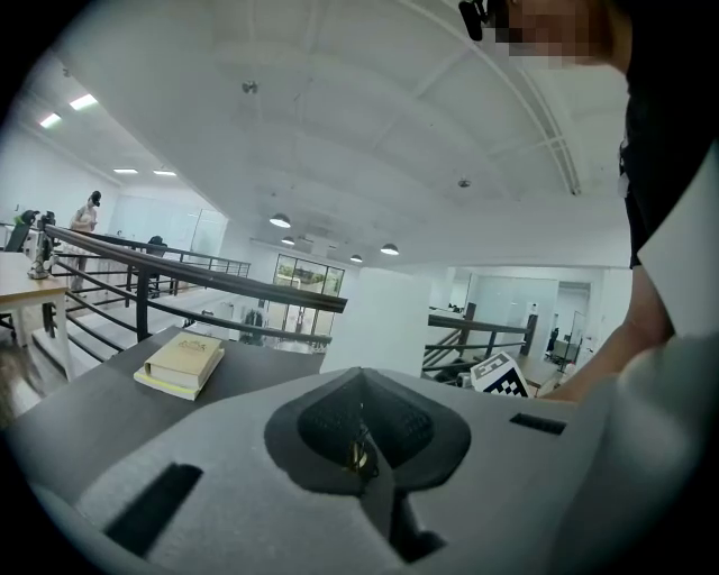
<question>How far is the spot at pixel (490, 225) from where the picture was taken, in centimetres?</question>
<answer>Around 355.1 centimetres</answer>
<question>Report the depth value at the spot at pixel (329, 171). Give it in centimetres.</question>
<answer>Around 350.6 centimetres</answer>
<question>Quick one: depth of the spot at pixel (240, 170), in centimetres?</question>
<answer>Around 318.6 centimetres</answer>
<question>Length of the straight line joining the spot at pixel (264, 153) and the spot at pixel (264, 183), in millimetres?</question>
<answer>Around 1167 millimetres</answer>
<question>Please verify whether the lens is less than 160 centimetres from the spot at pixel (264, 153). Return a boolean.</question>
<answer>False</answer>
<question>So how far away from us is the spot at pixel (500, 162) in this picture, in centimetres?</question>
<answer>Around 204.1 centimetres</answer>
